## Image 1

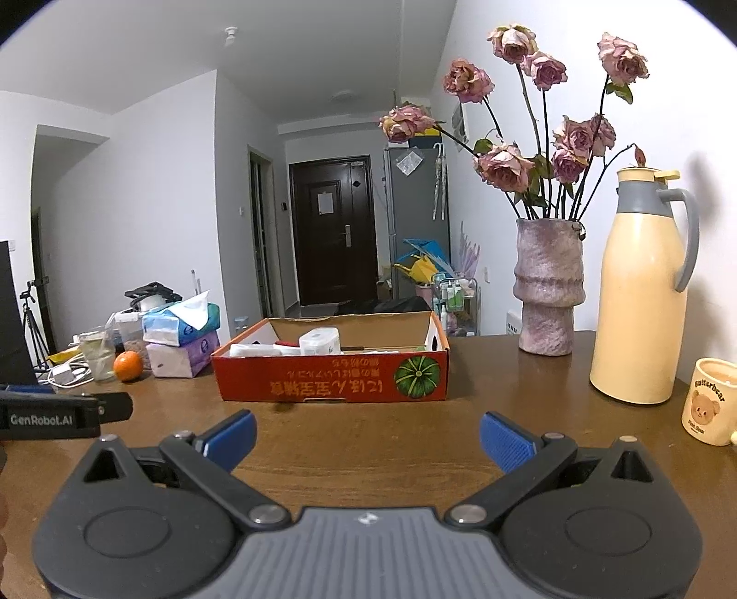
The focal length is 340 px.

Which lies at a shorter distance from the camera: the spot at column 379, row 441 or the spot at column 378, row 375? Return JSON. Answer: {"answer": "spot at column 379, row 441"}
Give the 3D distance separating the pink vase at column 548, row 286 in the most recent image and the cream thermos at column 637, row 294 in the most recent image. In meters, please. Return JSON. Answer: {"answer_m": 0.190}
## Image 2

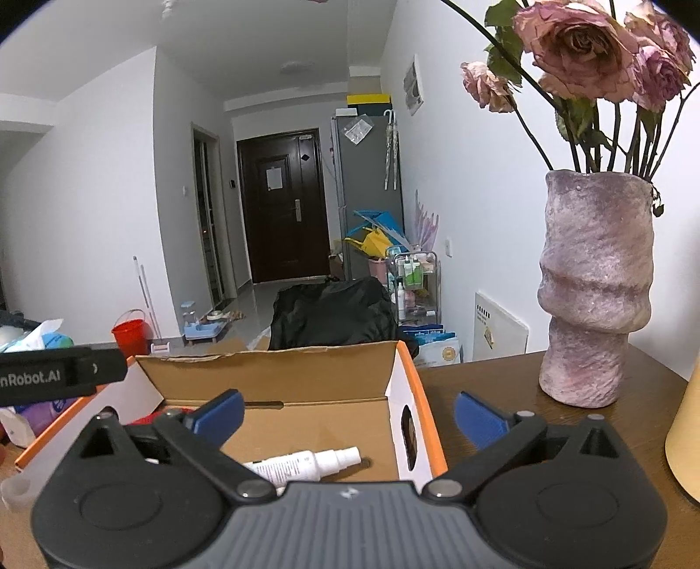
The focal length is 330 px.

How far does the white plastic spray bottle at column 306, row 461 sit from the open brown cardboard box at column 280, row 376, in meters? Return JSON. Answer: {"answer_m": 0.130}
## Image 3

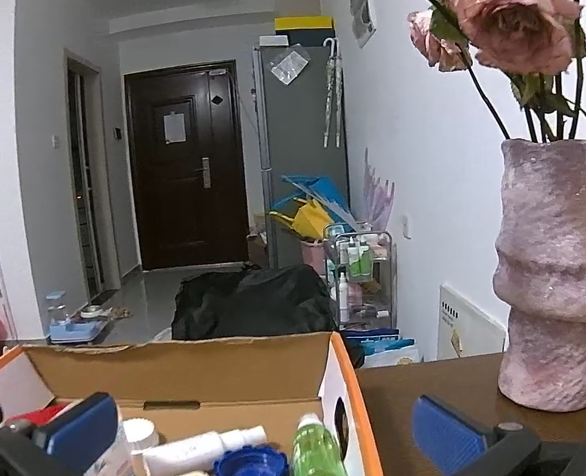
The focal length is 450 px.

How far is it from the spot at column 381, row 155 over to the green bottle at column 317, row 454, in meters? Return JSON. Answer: {"answer_m": 1.913}
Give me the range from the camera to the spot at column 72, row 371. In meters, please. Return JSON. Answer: {"answer_m": 0.411}
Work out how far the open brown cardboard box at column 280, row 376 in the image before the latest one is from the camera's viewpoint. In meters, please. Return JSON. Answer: {"answer_m": 0.347}
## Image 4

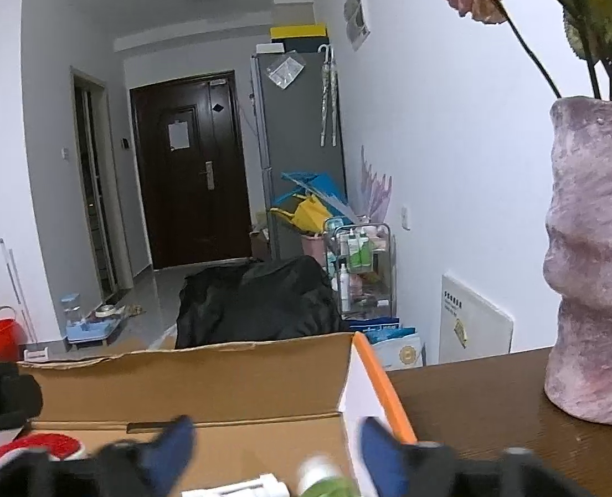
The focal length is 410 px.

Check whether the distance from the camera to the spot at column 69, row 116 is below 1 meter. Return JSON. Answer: {"answer": false}
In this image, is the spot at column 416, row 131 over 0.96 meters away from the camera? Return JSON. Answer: {"answer": true}
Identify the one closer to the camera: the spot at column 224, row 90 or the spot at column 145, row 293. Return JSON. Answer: {"answer": "spot at column 145, row 293"}
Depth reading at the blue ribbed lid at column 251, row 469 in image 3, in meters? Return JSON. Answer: {"answer_m": 0.289}
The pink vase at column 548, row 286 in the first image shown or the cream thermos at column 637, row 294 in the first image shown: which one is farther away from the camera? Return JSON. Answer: {"answer": "pink vase"}
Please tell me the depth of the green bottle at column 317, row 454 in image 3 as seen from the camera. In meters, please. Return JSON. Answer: {"answer_m": 0.267}
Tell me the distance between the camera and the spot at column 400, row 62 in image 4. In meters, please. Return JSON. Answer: {"answer_m": 1.448}
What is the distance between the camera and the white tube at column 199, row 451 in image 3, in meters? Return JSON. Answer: {"answer_m": 0.299}
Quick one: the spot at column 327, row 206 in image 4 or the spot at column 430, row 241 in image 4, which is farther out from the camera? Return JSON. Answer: {"answer": "spot at column 327, row 206 in image 4"}
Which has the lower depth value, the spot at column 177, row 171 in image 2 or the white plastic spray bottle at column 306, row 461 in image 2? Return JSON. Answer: {"answer": "white plastic spray bottle at column 306, row 461 in image 2"}
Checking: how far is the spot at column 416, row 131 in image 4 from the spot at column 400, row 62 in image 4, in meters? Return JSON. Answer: {"answer_m": 0.301}
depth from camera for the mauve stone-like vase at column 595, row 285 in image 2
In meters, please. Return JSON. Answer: {"answer_m": 0.232}
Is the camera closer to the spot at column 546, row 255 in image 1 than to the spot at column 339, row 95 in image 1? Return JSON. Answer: {"answer": true}
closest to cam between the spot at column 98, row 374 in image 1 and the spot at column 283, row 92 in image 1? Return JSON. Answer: {"answer": "spot at column 98, row 374 in image 1"}
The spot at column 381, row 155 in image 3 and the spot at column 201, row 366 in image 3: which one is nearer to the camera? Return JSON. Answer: {"answer": "spot at column 201, row 366 in image 3"}
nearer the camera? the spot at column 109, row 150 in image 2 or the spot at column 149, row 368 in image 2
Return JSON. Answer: {"answer": "spot at column 149, row 368 in image 2"}
